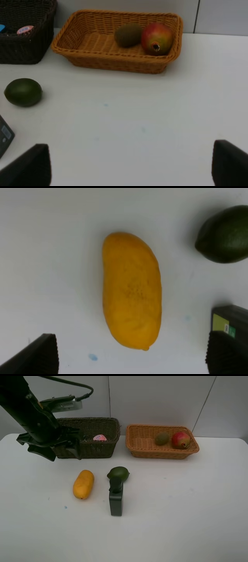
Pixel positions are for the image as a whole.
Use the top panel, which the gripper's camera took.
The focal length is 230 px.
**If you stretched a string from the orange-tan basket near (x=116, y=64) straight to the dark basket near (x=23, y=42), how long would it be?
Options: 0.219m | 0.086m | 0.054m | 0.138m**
0.219m

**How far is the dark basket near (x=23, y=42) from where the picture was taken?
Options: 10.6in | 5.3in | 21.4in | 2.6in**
21.4in

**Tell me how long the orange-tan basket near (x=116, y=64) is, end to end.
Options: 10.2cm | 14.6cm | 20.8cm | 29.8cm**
29.8cm

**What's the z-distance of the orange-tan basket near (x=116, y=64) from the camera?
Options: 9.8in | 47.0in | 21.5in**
21.5in

